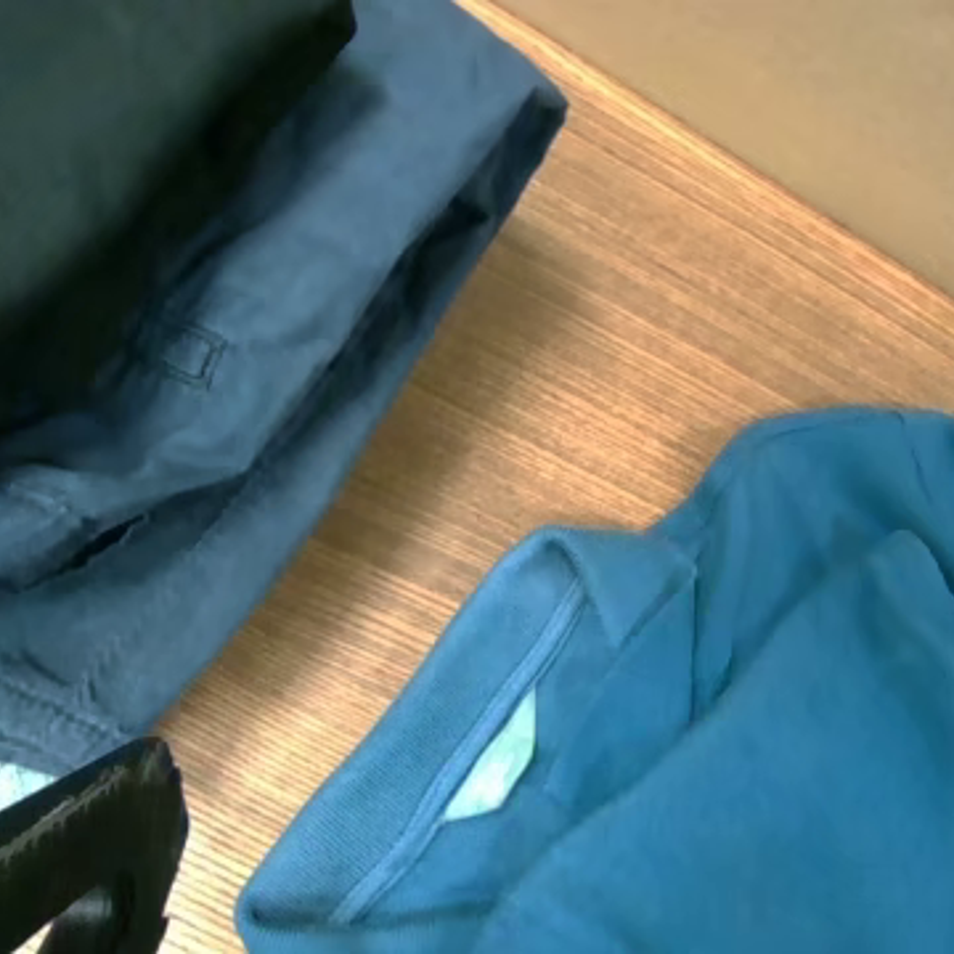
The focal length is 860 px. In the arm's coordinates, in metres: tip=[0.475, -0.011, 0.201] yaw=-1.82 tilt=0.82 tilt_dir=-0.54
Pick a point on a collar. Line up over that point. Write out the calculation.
Collar: at (518, 685)
Going straight down, the gripper lands at: (416, 767)
Error right in the picture ≈ 0.032 m
Error up in the picture ≈ 0.027 m
Picture right, in the arm's axes = (cos(yaw), sin(yaw)) = (cos(-1.82), sin(-1.82)) = (-0.247, -0.969)
Picture up, in the arm's axes = (-sin(yaw), cos(yaw)) = (0.969, -0.247)
Move = error right × picture right + error up × picture up = 0.032 × (-0.247, -0.969) + 0.027 × (0.969, -0.247) = (0.018, -0.038) m
Target = tip + move = (0.475, -0.011) + (0.018, -0.038) = (0.493, -0.049) m
Length of the move = √(0.018² + (-0.038)²) = 0.042 m
Lined up before the move (within 0.02 m)? 0.042 ≥ 0.02, so no
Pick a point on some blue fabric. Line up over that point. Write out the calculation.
Blue fabric: at (952, 692)
Going straight down, the gripper lands at: (416, 767)
Error right in the picture ≈ 0.212 m
Error up in the picture ≈ 0.030 m
Picture right, in the arm's axes = (cos(yaw), sin(yaw)) = (cos(-1.82), sin(-1.82)) = (-0.247, -0.969)
Picture up, in the arm's axes = (-sin(yaw), cos(yaw)) = (0.969, -0.247)
Move = error right × picture right + error up × picture up = 0.212 × (-0.247, -0.969) + 0.030 × (0.969, -0.247) = (-0.023, -0.213) m
Target = tip + move = (0.475, -0.011) + (-0.023, -0.213) = (0.452, -0.224) m
Length of the move = √((-0.023)² + (-0.213)²) = 0.214 m
Lined up before the move (within 0.02 m)? 0.214 ≥ 0.02, so no
